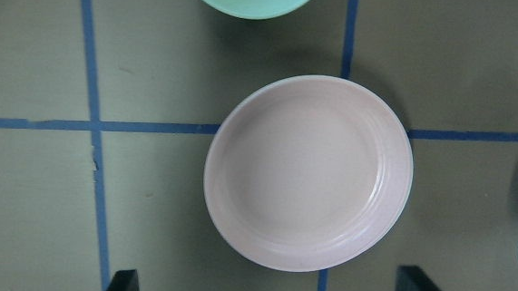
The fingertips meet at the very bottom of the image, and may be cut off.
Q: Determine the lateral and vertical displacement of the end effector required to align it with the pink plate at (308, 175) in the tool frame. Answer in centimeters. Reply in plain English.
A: Go 7.1 centimetres right and 2.7 centimetres down.
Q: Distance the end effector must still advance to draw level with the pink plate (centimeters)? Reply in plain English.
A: The pink plate is 29.6 centimetres ahead.
